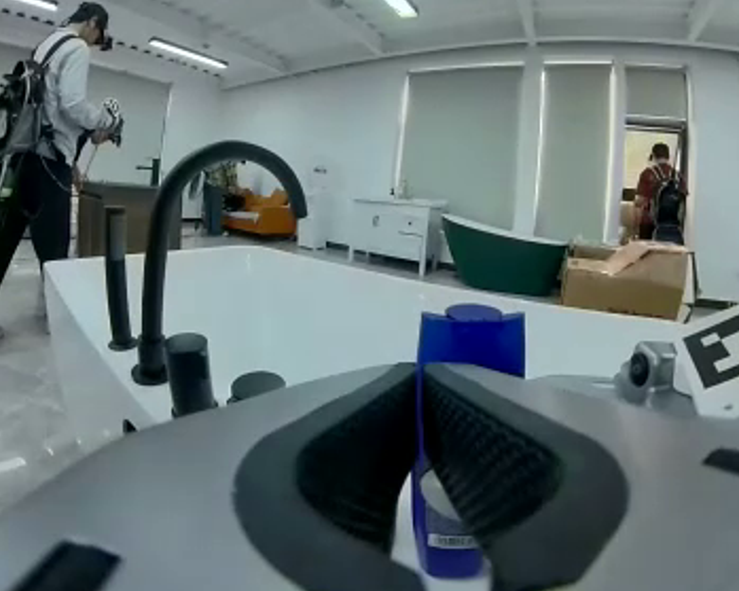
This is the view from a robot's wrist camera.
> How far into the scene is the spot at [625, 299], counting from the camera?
5.4 ft
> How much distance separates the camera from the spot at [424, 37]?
9.6 ft
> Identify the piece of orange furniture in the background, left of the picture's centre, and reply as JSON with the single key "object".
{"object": "sofa"}
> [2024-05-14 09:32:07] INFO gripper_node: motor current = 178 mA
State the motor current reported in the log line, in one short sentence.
The reported motor current is 178 mA.
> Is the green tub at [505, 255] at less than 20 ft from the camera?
yep
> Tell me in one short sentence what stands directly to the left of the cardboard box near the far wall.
A dark green bathtub is to the left of the cardboard box.
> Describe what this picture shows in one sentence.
A gripper holds a blue bottle-like object by a white bathtub with a black faucet, in a bright room where two people wearing backpacks stand in the background.
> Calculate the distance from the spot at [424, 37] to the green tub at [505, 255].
9.1 ft
